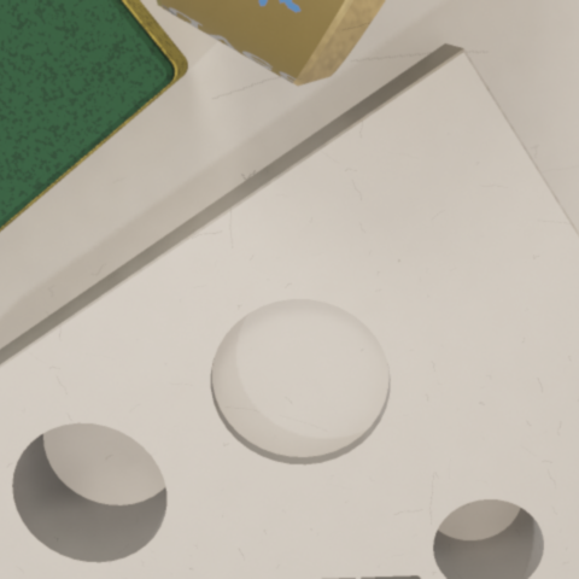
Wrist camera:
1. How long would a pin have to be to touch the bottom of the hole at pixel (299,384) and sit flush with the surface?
4 mm
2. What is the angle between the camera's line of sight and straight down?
17 degrees
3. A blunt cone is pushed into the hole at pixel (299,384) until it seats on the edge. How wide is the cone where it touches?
39 mm
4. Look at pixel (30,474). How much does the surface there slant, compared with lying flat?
90 degrees
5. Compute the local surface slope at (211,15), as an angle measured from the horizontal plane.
66 degrees
